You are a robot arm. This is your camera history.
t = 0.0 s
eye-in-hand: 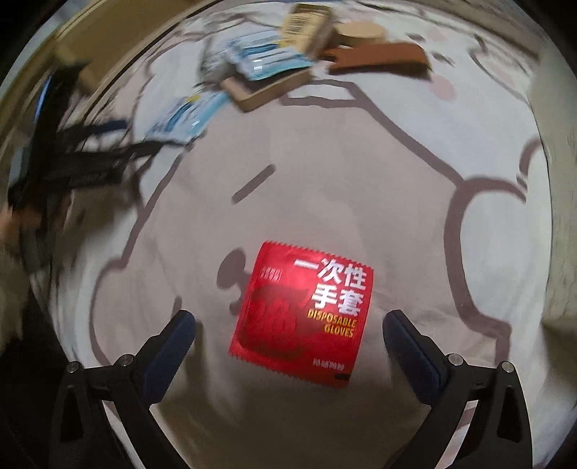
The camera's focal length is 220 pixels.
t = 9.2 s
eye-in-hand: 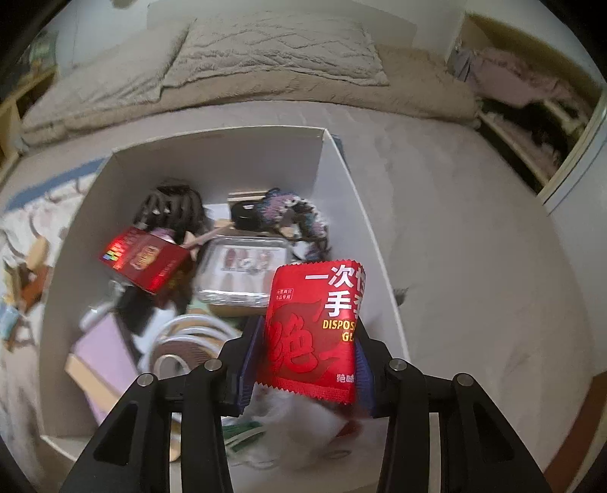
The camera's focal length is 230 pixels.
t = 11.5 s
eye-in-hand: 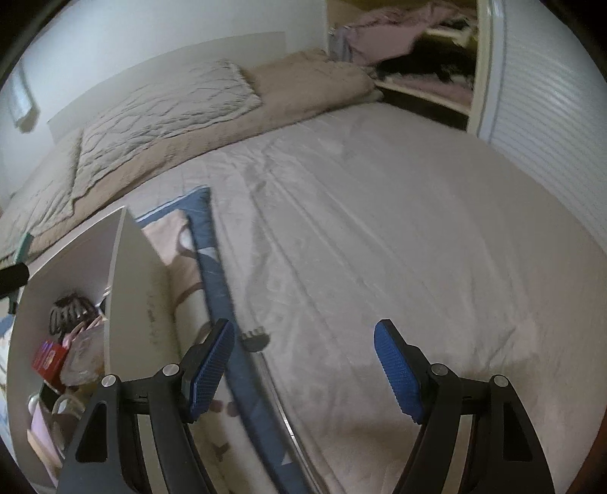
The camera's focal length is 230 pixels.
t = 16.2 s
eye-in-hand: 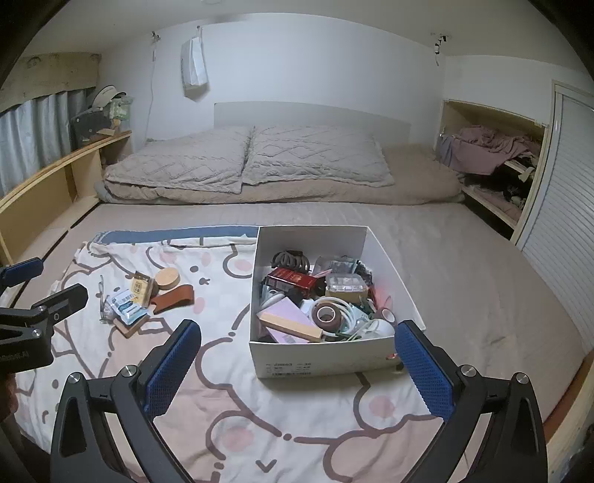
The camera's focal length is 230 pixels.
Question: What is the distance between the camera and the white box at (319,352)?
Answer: 28.4 cm.

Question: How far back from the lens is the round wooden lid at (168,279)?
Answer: 46.7 cm.

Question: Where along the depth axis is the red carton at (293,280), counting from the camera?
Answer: 41.7 cm.

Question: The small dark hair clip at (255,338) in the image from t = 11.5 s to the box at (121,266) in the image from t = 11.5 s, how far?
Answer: 14.4 cm.

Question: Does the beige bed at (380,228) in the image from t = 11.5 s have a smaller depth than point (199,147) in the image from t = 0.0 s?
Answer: Nope.

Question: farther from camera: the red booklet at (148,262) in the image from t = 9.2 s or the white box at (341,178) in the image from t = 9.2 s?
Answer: The white box.

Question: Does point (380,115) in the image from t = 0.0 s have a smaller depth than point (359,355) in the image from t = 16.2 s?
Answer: Yep.

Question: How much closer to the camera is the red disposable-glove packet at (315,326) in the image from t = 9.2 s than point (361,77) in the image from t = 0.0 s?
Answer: 4.2 cm.

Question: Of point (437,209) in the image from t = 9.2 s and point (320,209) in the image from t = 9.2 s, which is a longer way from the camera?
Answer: Point (437,209) in the image from t = 9.2 s.

